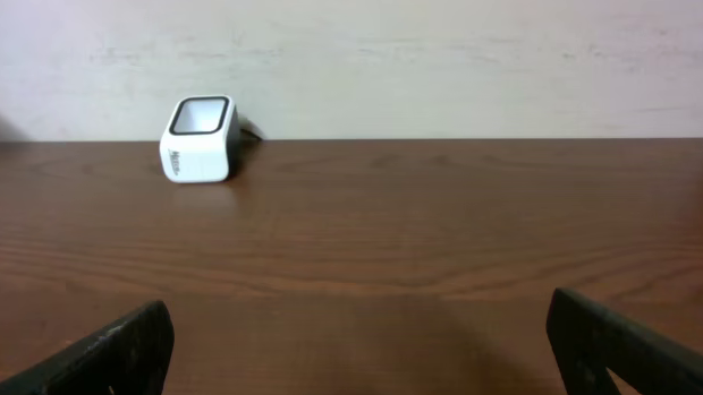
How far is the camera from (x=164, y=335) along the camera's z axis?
9.0 cm

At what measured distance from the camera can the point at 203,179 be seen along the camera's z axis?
0.496m

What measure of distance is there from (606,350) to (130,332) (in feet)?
0.321

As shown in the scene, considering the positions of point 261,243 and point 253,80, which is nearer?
point 261,243

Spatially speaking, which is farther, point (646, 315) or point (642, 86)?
point (642, 86)

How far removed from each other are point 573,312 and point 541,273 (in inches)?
10.95

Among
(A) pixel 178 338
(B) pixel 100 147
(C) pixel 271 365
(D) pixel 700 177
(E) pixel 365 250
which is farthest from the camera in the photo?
(B) pixel 100 147

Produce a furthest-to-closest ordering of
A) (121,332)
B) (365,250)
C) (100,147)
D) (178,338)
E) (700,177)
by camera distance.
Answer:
(100,147) → (700,177) → (365,250) → (178,338) → (121,332)

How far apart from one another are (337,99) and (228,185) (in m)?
0.218

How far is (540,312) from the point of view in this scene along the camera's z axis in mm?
295

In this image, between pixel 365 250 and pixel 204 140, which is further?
pixel 204 140

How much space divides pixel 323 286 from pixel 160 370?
9.73 inches

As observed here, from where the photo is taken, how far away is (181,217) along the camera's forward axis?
0.431 metres

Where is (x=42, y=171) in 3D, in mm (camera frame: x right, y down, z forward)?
(-465, -39, 549)

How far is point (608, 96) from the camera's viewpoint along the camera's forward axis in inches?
21.81

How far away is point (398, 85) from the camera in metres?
0.566

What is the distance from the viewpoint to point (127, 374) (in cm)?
7.7

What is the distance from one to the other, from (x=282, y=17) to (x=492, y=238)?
415mm

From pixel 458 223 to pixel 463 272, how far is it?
7.7 centimetres

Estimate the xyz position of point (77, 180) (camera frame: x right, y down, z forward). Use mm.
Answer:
(-390, -24, 521)

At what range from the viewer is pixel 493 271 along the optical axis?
13.33 inches

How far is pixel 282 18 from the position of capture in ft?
1.727

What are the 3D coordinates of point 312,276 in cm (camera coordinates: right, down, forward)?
(-3.6, 7.4, 34.2)
